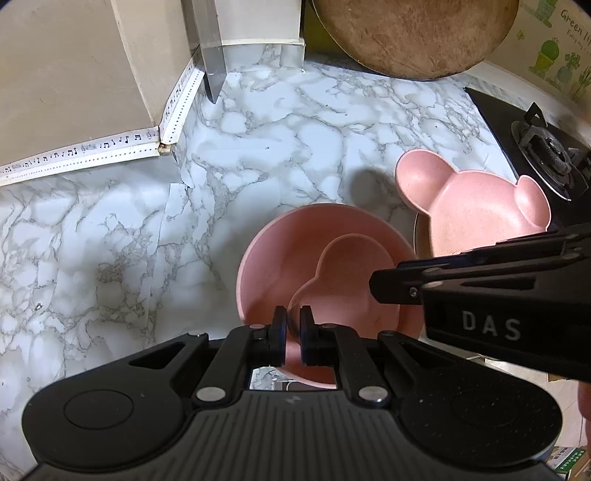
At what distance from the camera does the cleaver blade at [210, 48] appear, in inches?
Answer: About 11.5 in
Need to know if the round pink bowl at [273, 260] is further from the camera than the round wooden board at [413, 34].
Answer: No
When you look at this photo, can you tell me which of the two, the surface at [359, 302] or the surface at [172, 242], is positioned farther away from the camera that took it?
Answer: The surface at [172, 242]
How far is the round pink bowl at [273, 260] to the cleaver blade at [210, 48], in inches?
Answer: About 12.4 in
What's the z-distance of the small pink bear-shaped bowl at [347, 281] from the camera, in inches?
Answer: About 6.8 in
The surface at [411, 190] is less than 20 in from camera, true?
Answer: Yes
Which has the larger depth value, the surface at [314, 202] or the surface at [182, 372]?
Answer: The surface at [314, 202]
